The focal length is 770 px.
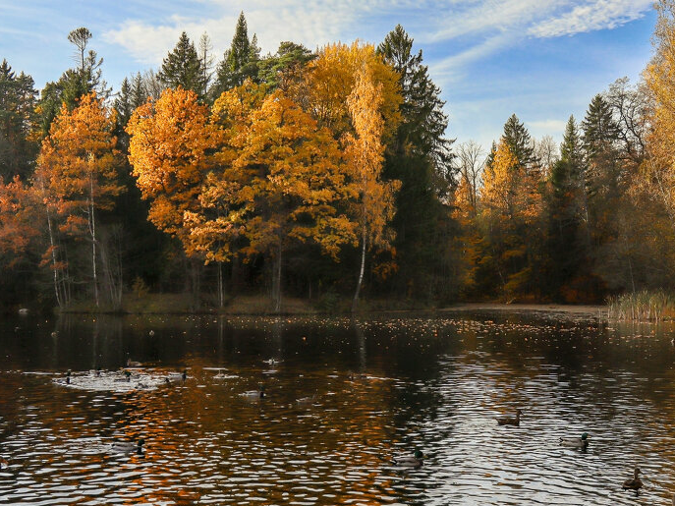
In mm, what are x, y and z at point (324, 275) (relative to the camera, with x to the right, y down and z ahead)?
(-1292, 2130, 72805)

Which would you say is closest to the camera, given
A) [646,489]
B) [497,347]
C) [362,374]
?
[646,489]

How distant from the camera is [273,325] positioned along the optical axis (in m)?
58.2

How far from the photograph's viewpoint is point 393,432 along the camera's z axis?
21.5m

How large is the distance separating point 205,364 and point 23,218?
42868 mm

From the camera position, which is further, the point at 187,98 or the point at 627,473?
the point at 187,98

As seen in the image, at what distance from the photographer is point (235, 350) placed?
41.2m

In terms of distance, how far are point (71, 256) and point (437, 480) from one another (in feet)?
199

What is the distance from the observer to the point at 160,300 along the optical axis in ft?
236

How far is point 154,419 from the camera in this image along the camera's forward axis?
22.9 metres

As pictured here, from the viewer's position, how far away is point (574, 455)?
19591 mm

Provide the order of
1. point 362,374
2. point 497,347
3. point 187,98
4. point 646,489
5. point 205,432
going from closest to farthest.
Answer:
point 646,489
point 205,432
point 362,374
point 497,347
point 187,98

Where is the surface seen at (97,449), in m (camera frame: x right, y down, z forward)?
(-6.11, 5.01, 18.96)

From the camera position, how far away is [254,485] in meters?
16.0

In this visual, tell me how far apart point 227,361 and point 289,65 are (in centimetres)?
4424

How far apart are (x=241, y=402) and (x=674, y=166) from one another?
4440 centimetres

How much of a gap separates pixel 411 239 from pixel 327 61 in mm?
18816

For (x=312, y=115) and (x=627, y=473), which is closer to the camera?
(x=627, y=473)

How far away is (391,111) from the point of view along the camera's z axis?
243ft

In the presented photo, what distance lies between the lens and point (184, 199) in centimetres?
6741

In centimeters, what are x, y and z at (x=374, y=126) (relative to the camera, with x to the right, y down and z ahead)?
(312, -1099, 6780)

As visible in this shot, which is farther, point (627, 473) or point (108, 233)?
point (108, 233)

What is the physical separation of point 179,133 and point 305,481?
53380mm
